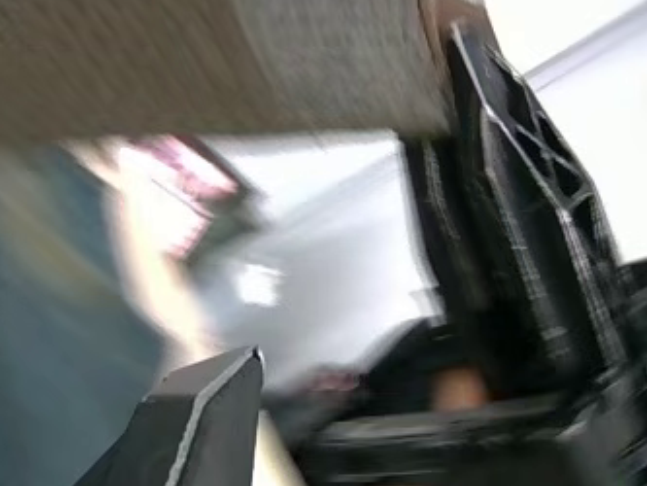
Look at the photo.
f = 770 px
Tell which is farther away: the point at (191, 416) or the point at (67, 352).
point at (67, 352)
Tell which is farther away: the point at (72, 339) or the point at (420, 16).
point at (72, 339)
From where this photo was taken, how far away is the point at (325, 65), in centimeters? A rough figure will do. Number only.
11
